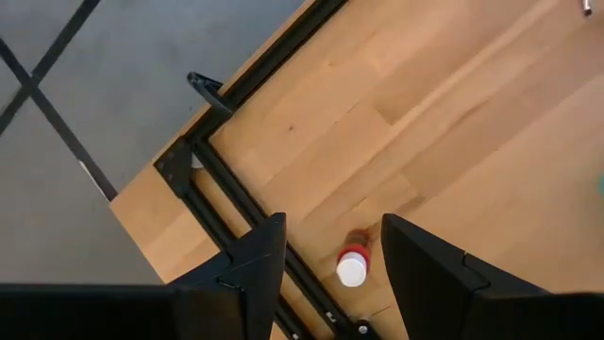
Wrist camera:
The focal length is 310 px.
In camera coordinates, the red bottle near column 351, row 269 has a depth of 28.2 centimetres.
The estimated distance from the spot at column 78, row 263 to the red bottle near column 351, row 269 is 179.8 centimetres.
Straight-line distance, the spot at column 373, row 133 to the spot at column 75, row 18: 175.7 centimetres.
The vector from the spot at column 547, row 14 to the spot at column 382, row 317 has a length of 38.0 centimetres.
Of the spot at column 547, row 14 and the spot at column 78, row 263, the shallower in depth is the spot at column 547, row 14.
In the real scene, the spot at column 341, row 310 and the spot at column 38, row 54 are separated by 195.3 centimetres, point to point.
The spot at column 75, row 18 sits 145.4 centimetres from the camera.
